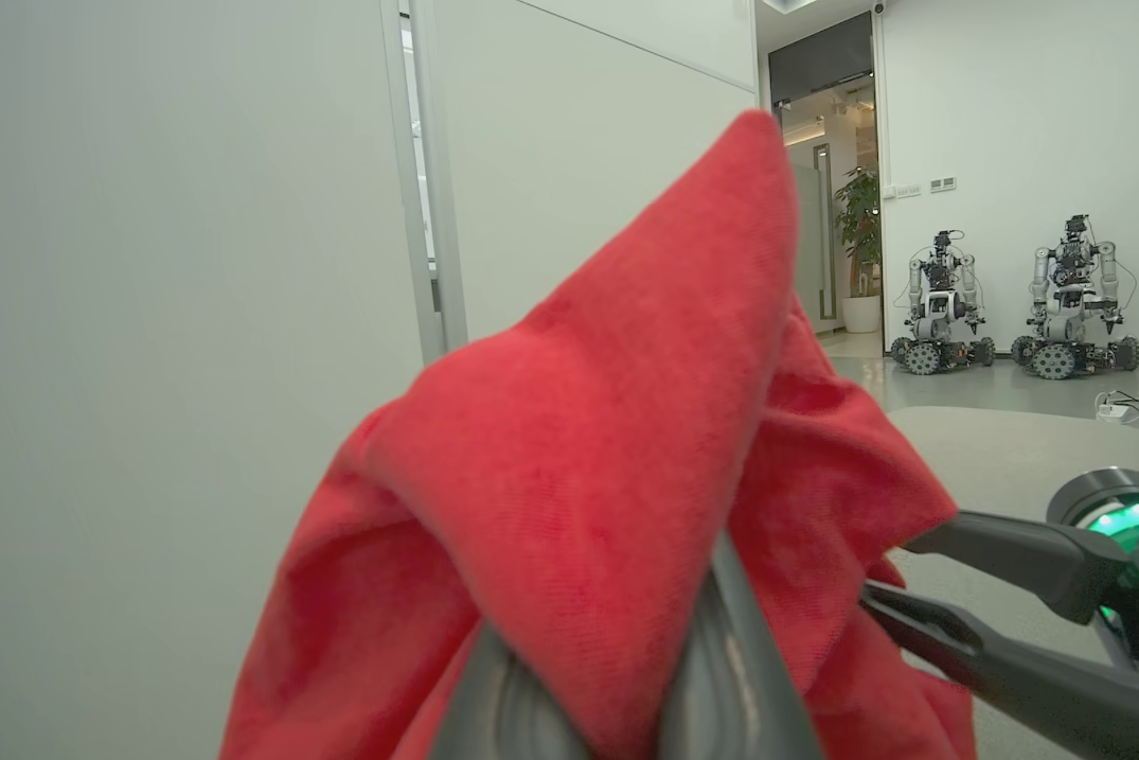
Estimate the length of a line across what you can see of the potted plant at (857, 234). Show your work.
Actual size ≈ 147.5 cm
Edges: (855, 169), (861, 332)
Apparent size = √((861 − 855)² + (332 − 169)²) = 163 px
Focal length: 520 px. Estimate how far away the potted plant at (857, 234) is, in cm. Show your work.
Depth = focal length × actual size / apparent size = 520 × 147.5 / 163 = 470.6 cm
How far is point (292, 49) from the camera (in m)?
0.686
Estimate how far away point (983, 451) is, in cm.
87.8
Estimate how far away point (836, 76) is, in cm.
410.1
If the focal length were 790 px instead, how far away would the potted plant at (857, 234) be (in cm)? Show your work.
Depth = focal length × actual size / apparent size = 790 × 147.5 / 163 = 714.9 cm
